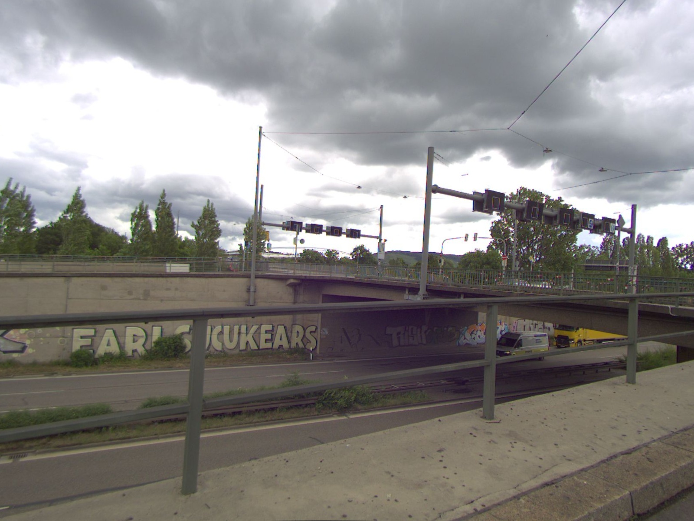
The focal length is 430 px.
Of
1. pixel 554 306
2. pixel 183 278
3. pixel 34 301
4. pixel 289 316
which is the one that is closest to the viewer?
pixel 554 306

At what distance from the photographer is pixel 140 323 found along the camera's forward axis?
3039 centimetres

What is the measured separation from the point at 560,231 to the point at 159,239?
68.4m

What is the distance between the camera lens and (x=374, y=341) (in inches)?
1651

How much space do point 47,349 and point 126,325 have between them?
16.2 ft

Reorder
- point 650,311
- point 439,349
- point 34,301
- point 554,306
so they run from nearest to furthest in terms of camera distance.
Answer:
point 650,311 < point 554,306 < point 34,301 < point 439,349

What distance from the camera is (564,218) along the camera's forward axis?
32.9m

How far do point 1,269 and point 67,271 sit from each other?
11.7 feet

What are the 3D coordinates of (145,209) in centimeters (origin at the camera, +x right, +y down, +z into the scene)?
(-1972, -481, 4079)

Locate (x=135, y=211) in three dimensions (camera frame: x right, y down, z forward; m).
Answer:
(-20.27, -4.52, 40.11)

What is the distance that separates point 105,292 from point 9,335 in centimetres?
599

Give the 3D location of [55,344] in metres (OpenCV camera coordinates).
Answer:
(-19.50, 5.37, 27.57)

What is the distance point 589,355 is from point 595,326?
29.6 metres

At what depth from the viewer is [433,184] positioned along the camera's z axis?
25645mm

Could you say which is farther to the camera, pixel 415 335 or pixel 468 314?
pixel 468 314

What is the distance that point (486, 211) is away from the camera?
96.5 feet

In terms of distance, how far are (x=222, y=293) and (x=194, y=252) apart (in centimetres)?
1180

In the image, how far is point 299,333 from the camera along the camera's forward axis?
3747 centimetres

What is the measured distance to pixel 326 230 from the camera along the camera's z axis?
197 ft

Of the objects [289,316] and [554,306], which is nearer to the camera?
[554,306]

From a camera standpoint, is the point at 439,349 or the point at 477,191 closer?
the point at 477,191

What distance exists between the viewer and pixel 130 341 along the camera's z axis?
3005cm

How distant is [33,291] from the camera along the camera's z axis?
26946 mm
